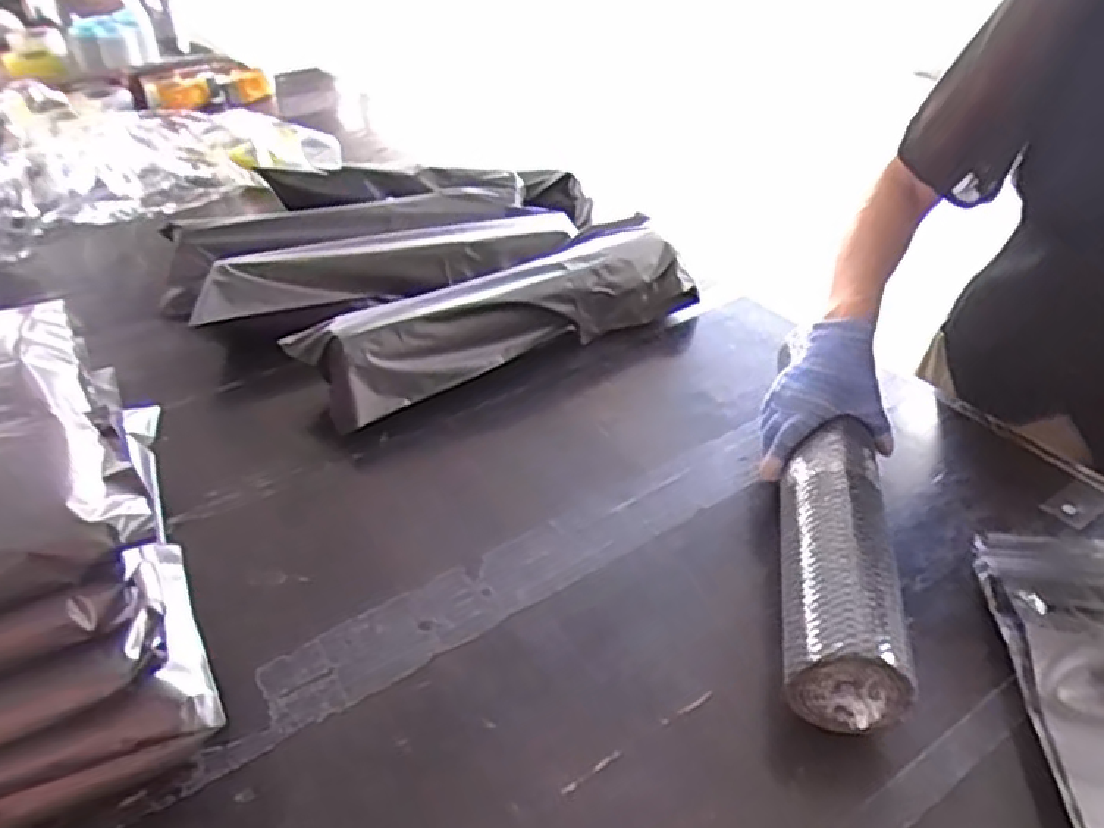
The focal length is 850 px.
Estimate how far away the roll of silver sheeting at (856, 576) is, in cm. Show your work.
Edge pixels: (809, 437), (858, 734)
Actual size ≈ 26.5 cm
Apparent size = √((858 − 809)² + (734 − 437)²) = 301 px
Distance from the camera = focal length × actual size ÷ apparent size = 850 × 26.5 ÷ 301 = 74.8 cm
